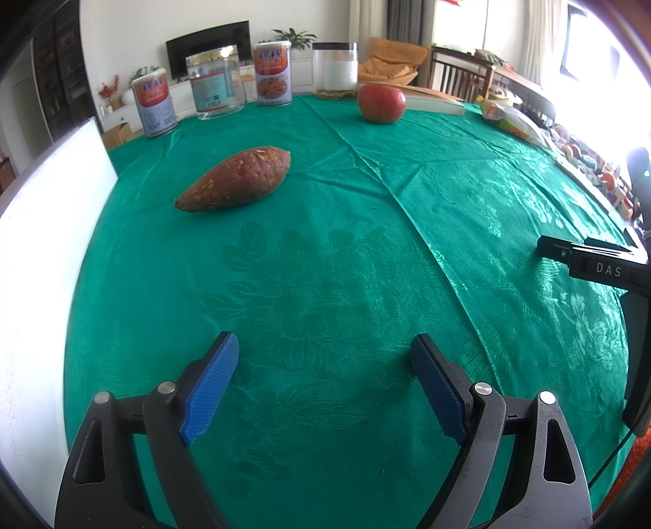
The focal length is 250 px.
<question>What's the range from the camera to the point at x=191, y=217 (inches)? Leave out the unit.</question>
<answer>7.1</answer>
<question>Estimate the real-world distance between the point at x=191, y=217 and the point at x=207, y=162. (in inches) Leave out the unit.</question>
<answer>3.7</answer>
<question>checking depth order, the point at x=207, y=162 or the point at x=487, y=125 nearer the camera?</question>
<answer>point at x=207, y=162</answer>
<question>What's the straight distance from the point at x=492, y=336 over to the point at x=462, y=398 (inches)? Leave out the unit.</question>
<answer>3.0</answer>
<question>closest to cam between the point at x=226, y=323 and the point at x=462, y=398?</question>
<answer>point at x=462, y=398</answer>
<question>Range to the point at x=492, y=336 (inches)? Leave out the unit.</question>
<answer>4.6</answer>
